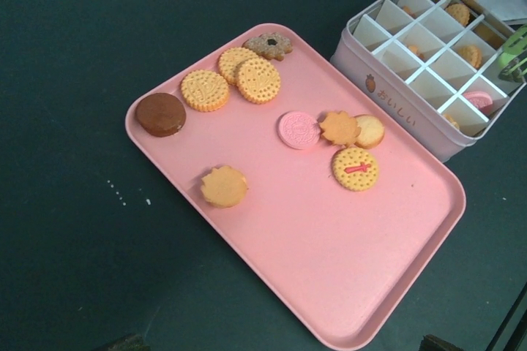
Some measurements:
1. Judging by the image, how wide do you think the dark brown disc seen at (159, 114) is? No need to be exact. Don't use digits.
Five centimetres.
